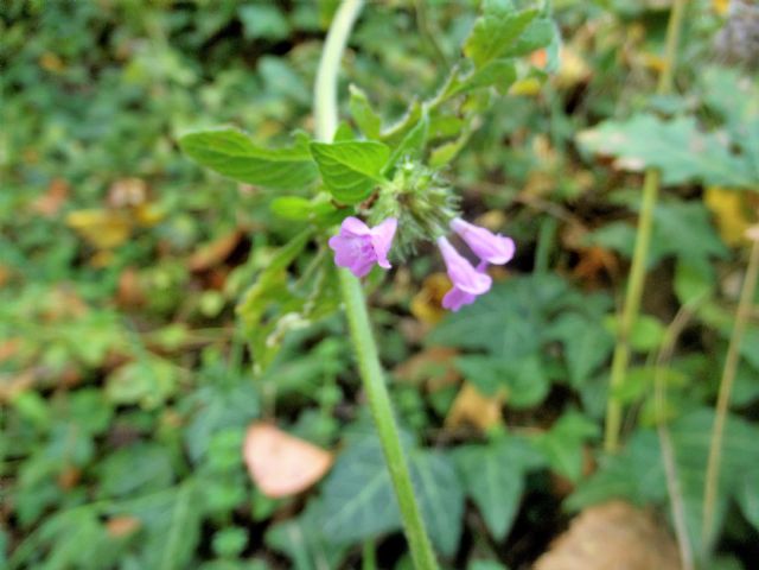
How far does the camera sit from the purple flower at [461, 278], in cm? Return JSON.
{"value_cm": 20.4}
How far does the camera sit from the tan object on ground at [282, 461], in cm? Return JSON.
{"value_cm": 32.4}
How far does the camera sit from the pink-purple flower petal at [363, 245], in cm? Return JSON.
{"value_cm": 18.5}
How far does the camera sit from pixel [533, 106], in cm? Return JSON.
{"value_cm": 41.6}
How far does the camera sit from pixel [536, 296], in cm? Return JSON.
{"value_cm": 36.1}
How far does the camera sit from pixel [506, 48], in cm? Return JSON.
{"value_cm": 21.7}
